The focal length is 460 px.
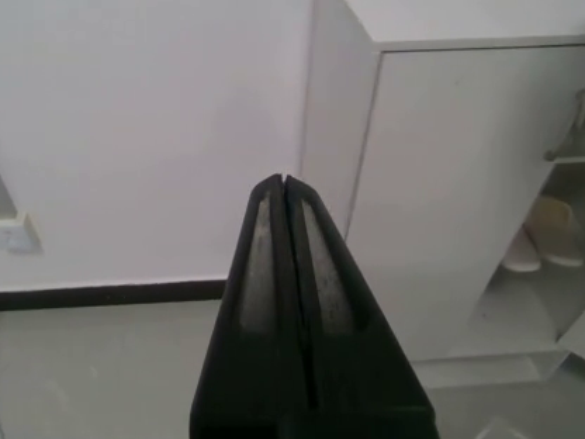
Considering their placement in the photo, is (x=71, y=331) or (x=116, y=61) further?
(x=71, y=331)

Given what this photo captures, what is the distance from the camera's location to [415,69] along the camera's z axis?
439 millimetres

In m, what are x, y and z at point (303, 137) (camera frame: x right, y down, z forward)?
(0.017, -0.145, 0.817)

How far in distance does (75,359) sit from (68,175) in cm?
43.1

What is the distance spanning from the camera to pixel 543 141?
1.769 ft

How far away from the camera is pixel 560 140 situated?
54.2 cm

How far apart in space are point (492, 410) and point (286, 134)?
2.328ft

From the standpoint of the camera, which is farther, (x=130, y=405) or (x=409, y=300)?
(x=130, y=405)

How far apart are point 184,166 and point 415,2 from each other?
0.484 m

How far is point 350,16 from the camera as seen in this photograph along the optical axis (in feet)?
1.607

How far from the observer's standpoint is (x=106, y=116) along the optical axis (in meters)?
0.726

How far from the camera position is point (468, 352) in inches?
36.36

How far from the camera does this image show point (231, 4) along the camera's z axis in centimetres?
64.3

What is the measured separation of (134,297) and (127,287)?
0.124 ft

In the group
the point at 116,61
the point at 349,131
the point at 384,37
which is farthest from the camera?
the point at 116,61

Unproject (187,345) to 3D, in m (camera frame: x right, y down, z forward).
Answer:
(-0.234, 0.280, 1.017)

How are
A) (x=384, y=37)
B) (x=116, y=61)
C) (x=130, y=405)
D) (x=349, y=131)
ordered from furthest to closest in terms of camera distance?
(x=130, y=405) → (x=116, y=61) → (x=349, y=131) → (x=384, y=37)

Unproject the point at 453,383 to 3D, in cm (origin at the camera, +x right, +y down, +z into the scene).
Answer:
(33.4, 34.3, 101.0)

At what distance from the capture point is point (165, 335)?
3.369ft

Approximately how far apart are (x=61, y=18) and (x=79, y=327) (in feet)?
2.256

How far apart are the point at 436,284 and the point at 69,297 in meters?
0.791

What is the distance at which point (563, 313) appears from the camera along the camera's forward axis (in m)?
0.935

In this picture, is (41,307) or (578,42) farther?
(41,307)
